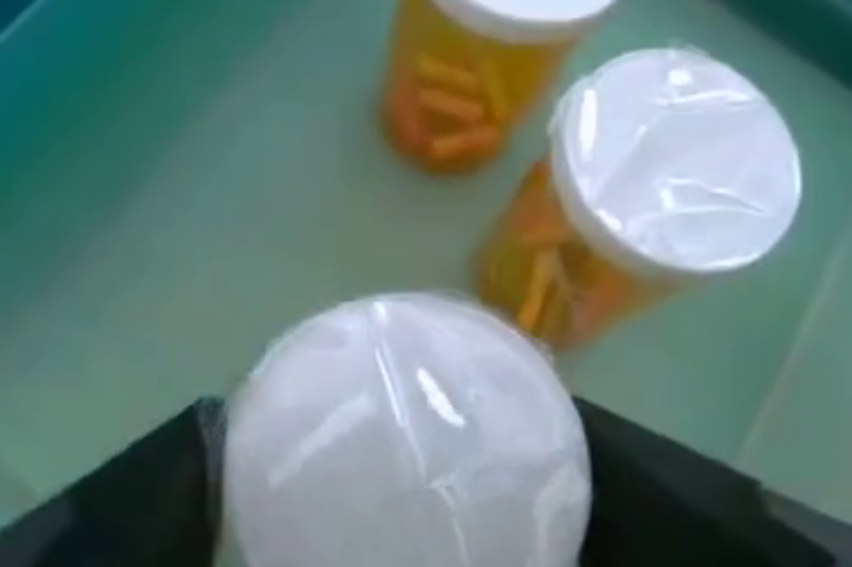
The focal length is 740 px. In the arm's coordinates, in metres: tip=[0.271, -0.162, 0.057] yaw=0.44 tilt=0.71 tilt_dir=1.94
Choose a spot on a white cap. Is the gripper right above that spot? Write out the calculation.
White cap: pixel (403, 478)
Where the gripper would land: (408, 436)
Gap right in the image ~ -0.003 m
Gap up in the image ~ -0.009 m
Image right, in the arm's axes = (cos(yaw), sin(yaw)) = (cos(0.44), sin(0.44)) = (0.905, 0.426)
Image up, in the arm's axes = (-sin(yaw), cos(yaw)) = (-0.426, 0.905)
Move = gap right * image right + gap up * image up = -0.003 * (0.905, 0.426) + (-0.009) * (-0.426, 0.905) = (0.001, -0.009) m
Target = tip + move = (0.271, -0.162) + (0.001, -0.009) = (0.272, -0.171) m
Distance to move = sqrt(0.001**2 + (-0.009)**2) = 0.009 m
Lined up (within 0.02 m)? 0.009 < 0.02, so yes
